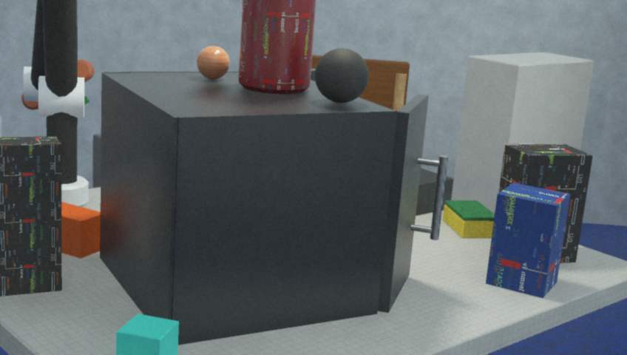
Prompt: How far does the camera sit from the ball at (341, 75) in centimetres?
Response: 94.6 cm

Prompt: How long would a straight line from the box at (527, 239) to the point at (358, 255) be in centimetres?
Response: 24.4 cm

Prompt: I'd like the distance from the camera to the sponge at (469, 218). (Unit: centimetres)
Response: 130.0 cm

